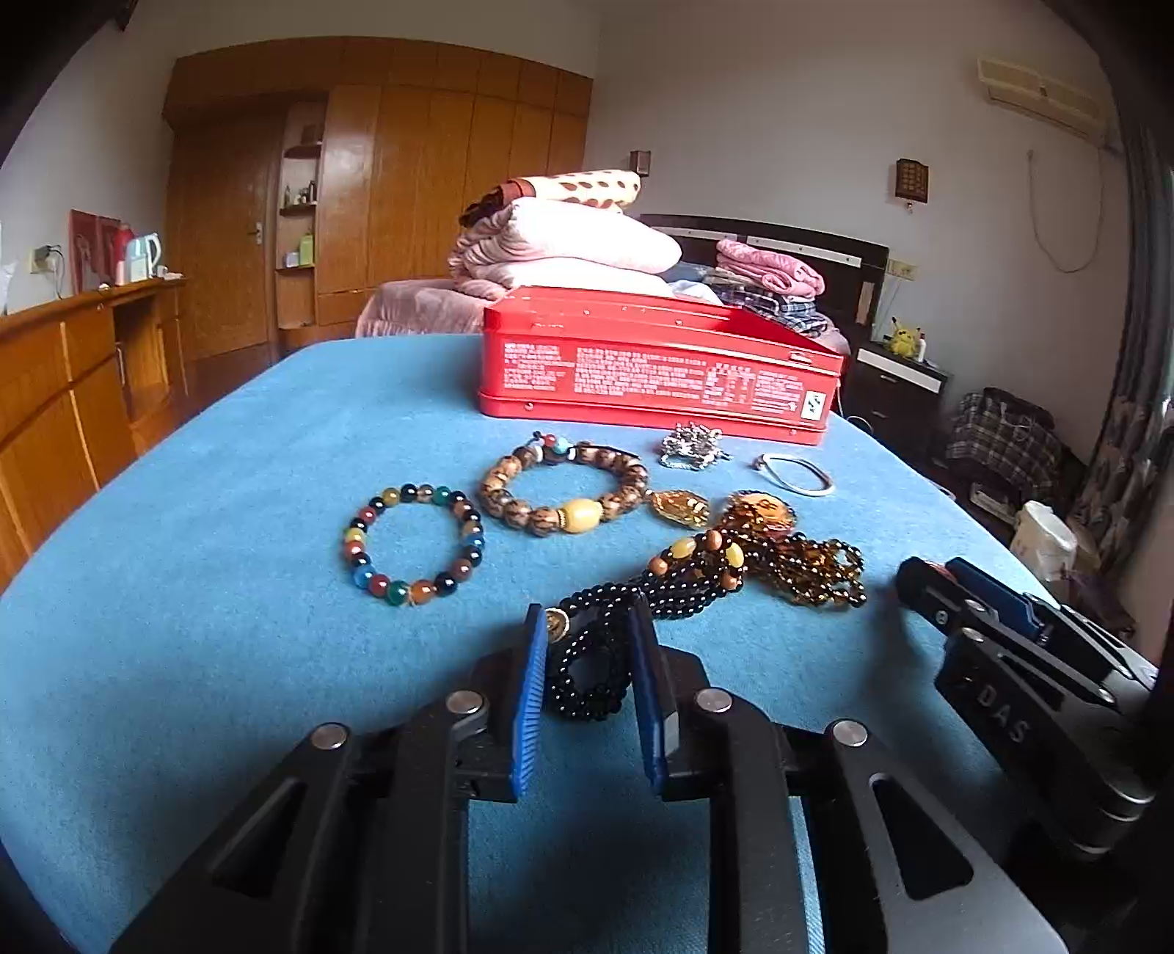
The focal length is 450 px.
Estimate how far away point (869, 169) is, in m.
1.652
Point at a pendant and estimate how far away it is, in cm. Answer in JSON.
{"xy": [682, 508], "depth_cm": 18.9}
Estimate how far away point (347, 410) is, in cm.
27.5
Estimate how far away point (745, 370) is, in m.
0.268
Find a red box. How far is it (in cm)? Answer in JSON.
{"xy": [564, 352], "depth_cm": 26.0}
